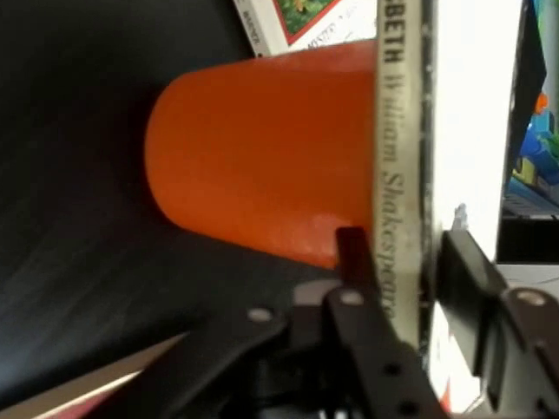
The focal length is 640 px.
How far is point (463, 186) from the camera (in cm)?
16.3
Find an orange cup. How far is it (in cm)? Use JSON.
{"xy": [259, 135], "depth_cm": 18.2}
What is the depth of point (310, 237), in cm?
17.8
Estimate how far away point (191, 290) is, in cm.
24.1
